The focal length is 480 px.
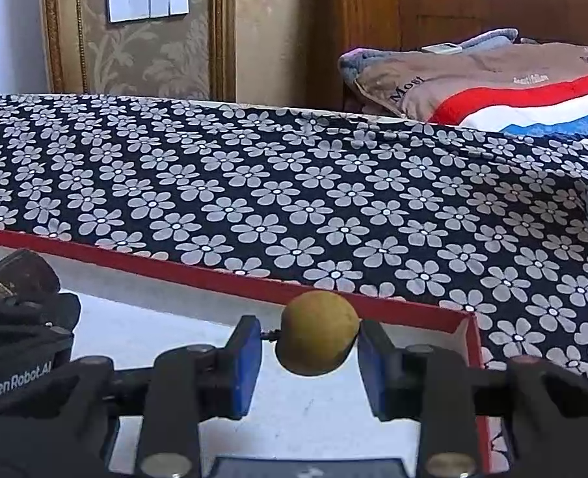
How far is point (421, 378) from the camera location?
0.096 m

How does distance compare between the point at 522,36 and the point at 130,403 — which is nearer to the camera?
the point at 130,403

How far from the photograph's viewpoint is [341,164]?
45.0 cm

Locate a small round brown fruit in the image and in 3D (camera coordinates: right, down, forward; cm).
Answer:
(319,342), at (0.7, 3.0, 13.8)

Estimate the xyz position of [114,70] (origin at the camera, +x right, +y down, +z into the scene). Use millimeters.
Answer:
(-379, -349, 928)

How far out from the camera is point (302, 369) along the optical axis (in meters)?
0.141

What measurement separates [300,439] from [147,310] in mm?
120

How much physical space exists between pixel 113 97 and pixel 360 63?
2.136 ft

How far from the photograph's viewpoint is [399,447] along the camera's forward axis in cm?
21.0

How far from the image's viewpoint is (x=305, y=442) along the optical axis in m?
0.213

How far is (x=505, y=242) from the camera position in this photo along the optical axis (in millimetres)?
356

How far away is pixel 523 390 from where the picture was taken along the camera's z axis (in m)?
0.076

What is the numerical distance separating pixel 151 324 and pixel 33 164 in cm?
28.5

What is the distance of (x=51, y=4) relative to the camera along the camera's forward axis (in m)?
0.773

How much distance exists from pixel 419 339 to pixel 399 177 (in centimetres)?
22.0

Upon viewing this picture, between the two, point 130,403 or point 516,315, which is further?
point 516,315

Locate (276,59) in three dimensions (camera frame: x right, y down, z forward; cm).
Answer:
(-4.5, -44.8, 115.9)

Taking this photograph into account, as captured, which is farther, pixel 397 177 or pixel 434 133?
pixel 434 133
